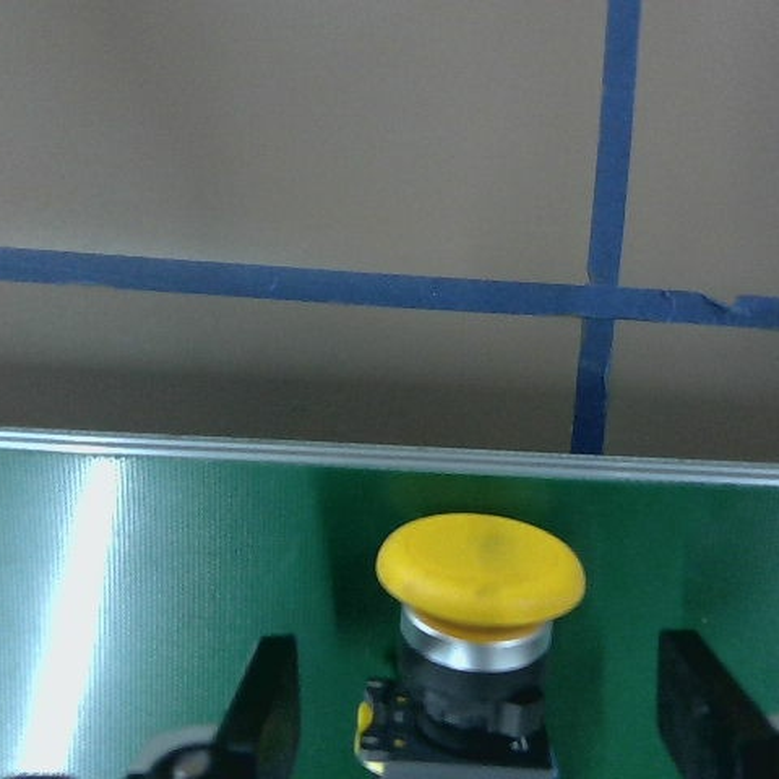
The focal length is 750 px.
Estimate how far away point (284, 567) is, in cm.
16.7
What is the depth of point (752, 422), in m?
0.235
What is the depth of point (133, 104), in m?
0.226
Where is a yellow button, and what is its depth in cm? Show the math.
Pixel: (482, 575)
Edge pixels: (378, 576), (583, 576)
Apparent span = 583 - 378 = 205 px
True span ≈ 4.1 cm
Distance from the camera = focal length · true span / apparent span = 750 · 4.1 / 205 = 15.0 cm
